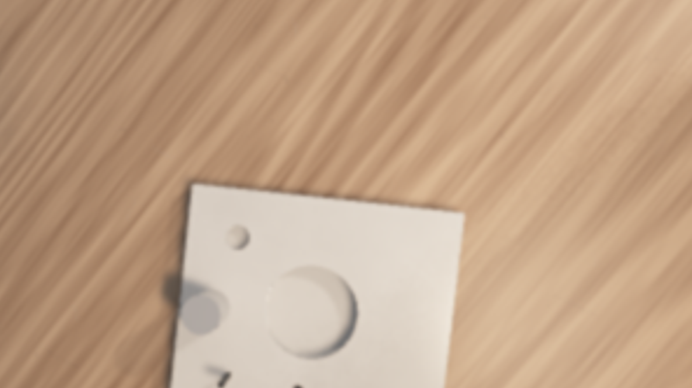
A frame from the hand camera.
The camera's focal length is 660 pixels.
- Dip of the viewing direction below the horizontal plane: 88°
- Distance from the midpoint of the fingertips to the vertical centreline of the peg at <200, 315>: 5.7 centimeters
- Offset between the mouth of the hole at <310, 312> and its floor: 1.2 centimeters
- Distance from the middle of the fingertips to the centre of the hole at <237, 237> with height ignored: 4.9 centimeters
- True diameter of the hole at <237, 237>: 1.4 centimeters
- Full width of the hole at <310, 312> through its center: 5.2 centimeters
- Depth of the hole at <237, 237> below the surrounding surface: 0.7 centimeters
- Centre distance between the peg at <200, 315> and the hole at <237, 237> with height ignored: 4.2 centimeters
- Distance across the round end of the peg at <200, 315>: 2.1 centimeters
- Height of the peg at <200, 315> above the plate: 2.8 centimeters
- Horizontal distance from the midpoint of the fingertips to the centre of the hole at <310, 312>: 1.4 centimeters
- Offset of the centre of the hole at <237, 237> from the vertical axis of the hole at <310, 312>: 5.8 centimeters
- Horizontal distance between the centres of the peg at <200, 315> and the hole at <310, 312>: 5.6 centimeters
